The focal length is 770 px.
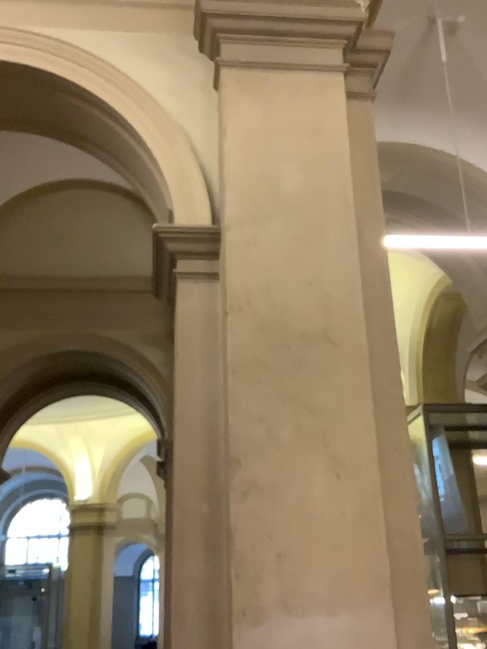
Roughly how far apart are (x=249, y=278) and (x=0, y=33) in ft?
5.50

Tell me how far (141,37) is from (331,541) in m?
2.36

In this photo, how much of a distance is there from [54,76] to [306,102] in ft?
3.73

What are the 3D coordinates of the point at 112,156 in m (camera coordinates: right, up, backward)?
(-0.63, 0.80, -3.67)

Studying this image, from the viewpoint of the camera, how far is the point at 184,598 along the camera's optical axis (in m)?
2.85

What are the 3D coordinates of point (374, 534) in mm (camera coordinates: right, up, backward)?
(454, -720, -2708)

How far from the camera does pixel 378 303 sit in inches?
123

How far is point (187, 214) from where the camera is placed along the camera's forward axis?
10.5 ft

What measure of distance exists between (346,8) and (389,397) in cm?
175

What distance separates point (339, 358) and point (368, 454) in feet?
1.19

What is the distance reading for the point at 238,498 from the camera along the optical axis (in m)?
2.77

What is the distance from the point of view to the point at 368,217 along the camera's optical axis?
3189 millimetres

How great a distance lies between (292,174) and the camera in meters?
3.14

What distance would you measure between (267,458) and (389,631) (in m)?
0.68

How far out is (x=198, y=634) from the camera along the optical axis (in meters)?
2.76

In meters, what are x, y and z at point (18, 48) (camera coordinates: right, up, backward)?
(-1.01, 1.24, -3.42)

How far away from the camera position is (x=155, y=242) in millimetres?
3223

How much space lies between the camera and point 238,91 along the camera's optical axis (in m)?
3.25
